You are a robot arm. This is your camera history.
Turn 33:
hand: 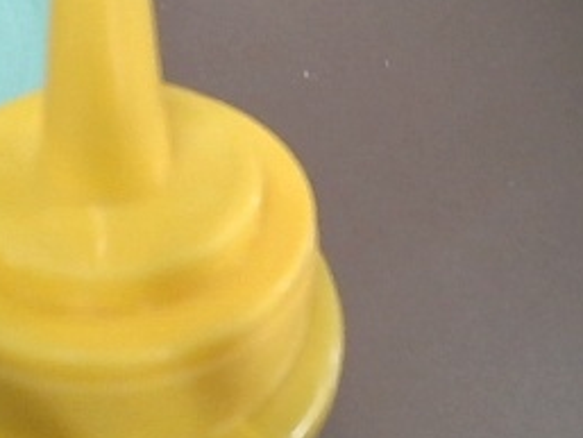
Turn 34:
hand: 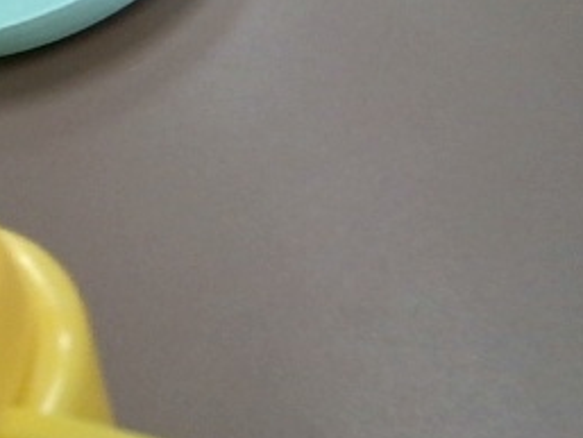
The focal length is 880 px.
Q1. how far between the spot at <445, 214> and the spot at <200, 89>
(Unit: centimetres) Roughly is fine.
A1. about 11 cm

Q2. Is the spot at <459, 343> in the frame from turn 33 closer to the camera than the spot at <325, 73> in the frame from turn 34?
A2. no

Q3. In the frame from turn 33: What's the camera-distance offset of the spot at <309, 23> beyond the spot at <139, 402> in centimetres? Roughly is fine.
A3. about 30 cm

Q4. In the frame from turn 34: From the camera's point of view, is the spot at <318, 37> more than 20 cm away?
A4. yes

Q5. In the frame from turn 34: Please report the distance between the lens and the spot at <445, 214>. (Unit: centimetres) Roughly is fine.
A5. about 27 cm

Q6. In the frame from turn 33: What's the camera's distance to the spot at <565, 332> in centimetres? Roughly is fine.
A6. about 44 cm

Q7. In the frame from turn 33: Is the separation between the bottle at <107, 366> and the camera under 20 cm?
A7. yes

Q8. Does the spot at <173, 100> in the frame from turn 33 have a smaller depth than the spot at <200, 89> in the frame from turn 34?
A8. yes

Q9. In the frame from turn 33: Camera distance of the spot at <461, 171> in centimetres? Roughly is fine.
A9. about 42 cm

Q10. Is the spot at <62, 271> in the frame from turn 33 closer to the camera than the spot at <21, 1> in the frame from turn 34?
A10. yes

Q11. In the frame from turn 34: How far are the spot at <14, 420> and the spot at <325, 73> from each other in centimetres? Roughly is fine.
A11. about 25 cm

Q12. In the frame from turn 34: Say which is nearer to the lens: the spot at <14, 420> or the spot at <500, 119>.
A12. the spot at <14, 420>

